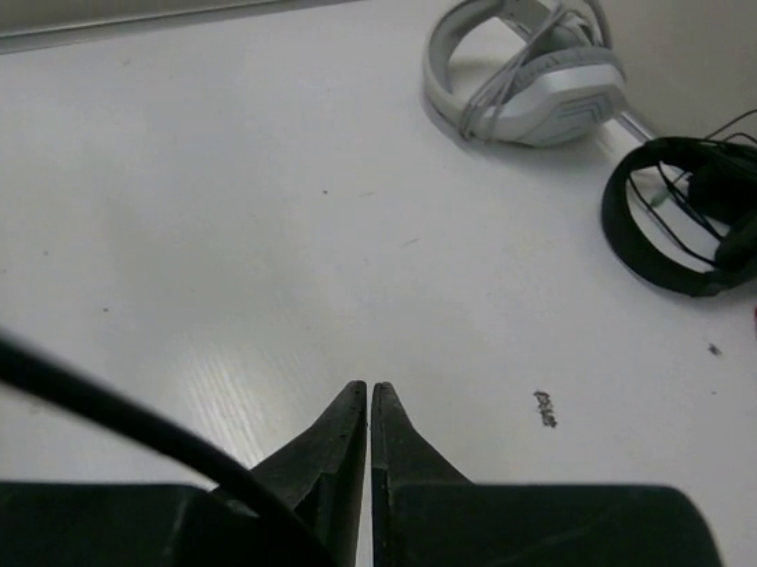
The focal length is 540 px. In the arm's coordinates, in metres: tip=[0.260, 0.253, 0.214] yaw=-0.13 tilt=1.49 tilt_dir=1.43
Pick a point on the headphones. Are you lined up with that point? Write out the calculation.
Headphones: pixel (559, 88)
Spot straight below the gripper: (332, 558)
Offset right in the image ~ 0.168 m
Offset up in the image ~ 0.371 m
Image right, in the arm's axes = (cos(yaw), sin(yaw)) = (cos(-0.13), sin(-0.13)) = (0.992, -0.130)
Image up, in the arm's axes = (-sin(yaw), cos(yaw)) = (0.130, 0.992)
Move = offset right * image right + offset up * image up = 0.168 * (0.992, -0.130) + 0.371 * (0.130, 0.992) = (0.215, 0.346) m
Goal = tip + move = (0.260, 0.253) + (0.215, 0.346) = (0.475, 0.599) m
Distance to move = sqrt(0.215**2 + 0.346**2) = 0.407 m
Lined up (within 0.02 m)? 0.407 >= 0.02, so no
